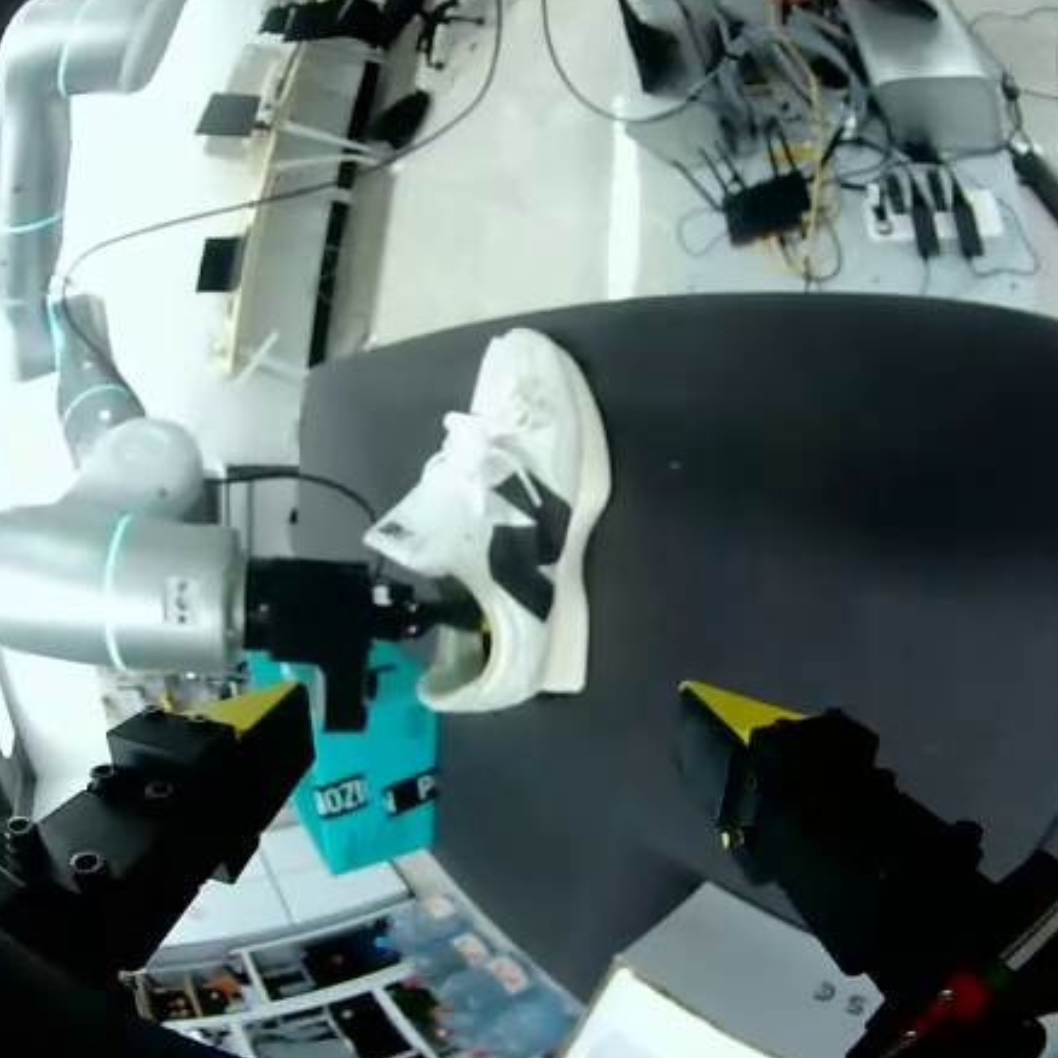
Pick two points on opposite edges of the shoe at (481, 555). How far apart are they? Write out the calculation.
Real size ~ 28.1 cm
Opposite edges: (461, 711), (512, 333)
Size in pixels = sqrt((512 - 461)**2 + (711 - 333)**2) = 381 px
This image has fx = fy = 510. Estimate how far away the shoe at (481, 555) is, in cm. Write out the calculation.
Distance = focal length * real size / size in pixels = 510 * 28.1 / 381 = 37.6 cm
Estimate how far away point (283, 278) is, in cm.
294.0
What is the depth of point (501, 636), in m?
0.34
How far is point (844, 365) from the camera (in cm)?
22.2
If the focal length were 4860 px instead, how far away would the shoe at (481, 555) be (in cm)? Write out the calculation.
Distance = focal length * real size / size in pixels = 4860 * 28.1 / 381 = 358.4 cm
